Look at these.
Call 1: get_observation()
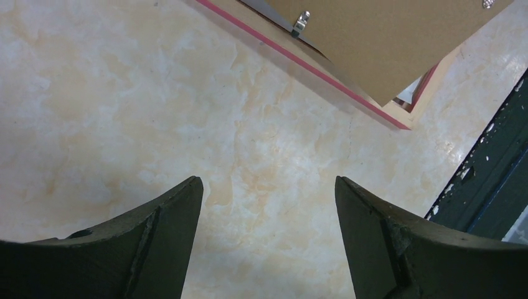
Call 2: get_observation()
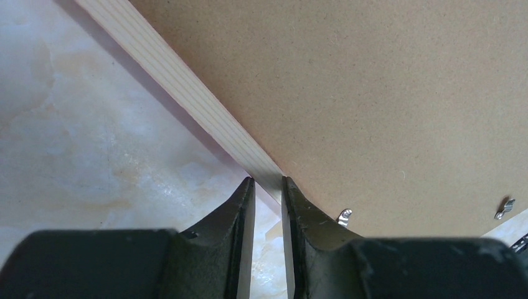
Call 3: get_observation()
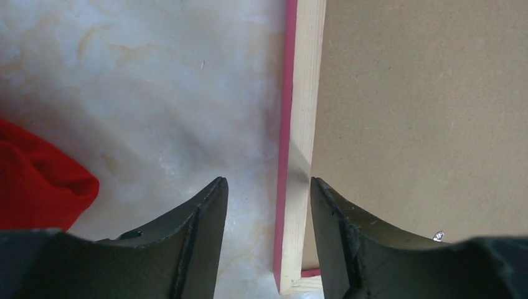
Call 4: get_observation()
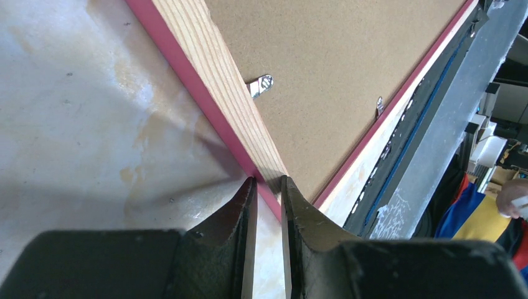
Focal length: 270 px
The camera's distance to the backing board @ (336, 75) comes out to 18.4 centimetres.
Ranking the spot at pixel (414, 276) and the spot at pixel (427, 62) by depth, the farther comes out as the spot at pixel (427, 62).
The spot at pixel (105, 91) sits 8.8 centimetres from the camera.
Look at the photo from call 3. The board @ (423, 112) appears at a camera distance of 17.5 centimetres.
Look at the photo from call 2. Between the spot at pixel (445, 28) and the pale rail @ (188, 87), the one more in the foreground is the pale rail @ (188, 87).
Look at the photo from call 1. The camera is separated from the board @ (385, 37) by 22.1 centimetres.
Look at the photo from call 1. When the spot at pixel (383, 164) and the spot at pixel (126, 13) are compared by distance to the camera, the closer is the spot at pixel (126, 13).
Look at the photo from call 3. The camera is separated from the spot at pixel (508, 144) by 19.9 centimetres.
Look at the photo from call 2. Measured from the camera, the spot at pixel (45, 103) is 12.0 centimetres away.
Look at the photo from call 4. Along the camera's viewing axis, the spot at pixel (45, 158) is 8.3 centimetres out.
